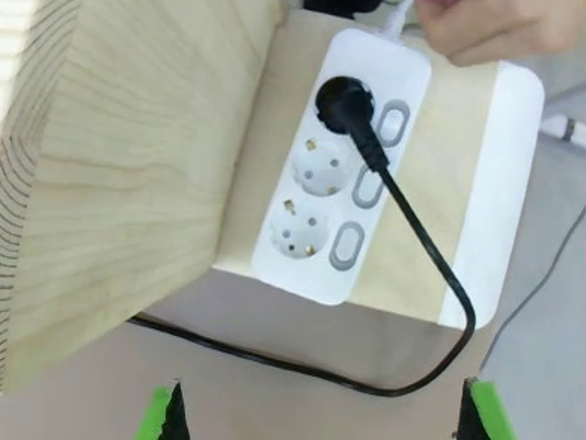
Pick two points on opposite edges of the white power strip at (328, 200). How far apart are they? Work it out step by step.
True size ~ 17.7 cm
Endpoints: (294, 293), (387, 40)
Size in pixels = sqrt((387 - 294)**2 + (293 - 40)**2) = 270 px
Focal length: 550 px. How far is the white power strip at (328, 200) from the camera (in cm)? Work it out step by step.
Depth = focal length * true size / size in pixels = 550 * 17.7 / 270 = 36.1 cm
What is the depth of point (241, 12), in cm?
26.0
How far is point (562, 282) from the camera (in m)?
1.366
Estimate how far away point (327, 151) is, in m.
0.342
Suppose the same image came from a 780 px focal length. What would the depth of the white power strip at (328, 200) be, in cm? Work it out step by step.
Depth = focal length * true size / size in pixels = 780 * 17.7 / 270 = 51.1 cm
